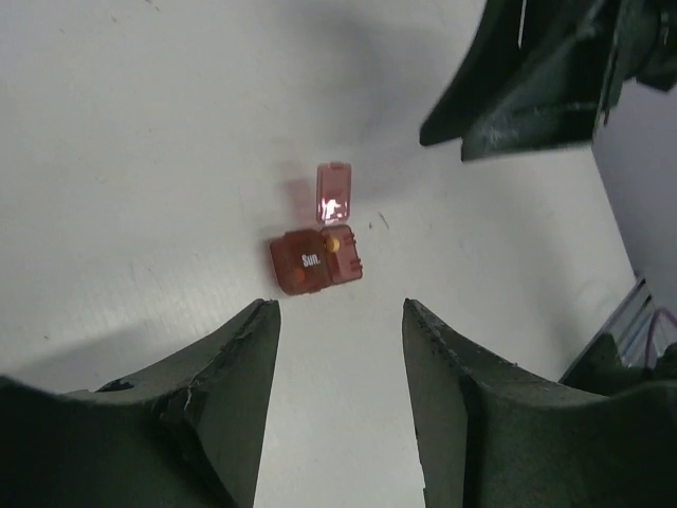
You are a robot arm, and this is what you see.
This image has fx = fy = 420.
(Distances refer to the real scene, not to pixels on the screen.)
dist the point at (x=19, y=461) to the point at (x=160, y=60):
0.266 m.
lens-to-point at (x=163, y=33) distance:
0.254 m.
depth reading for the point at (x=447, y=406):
0.082 m.
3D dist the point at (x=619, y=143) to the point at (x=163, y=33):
0.670 m.
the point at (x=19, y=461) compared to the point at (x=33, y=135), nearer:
The point at (x=19, y=461).
